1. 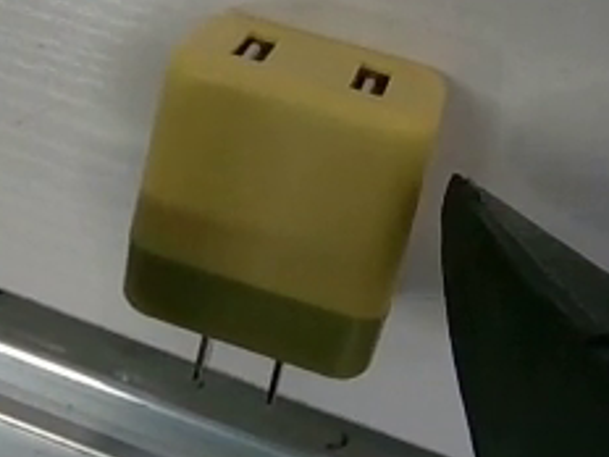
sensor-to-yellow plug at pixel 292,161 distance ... 0.15 meters
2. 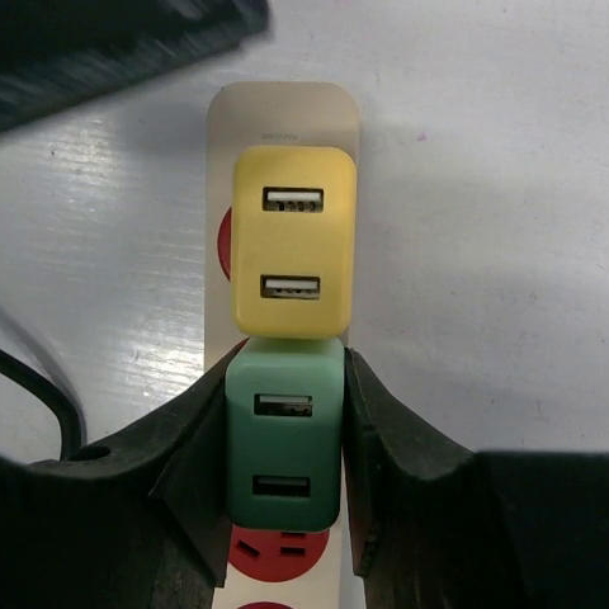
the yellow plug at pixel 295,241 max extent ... 0.04 meters
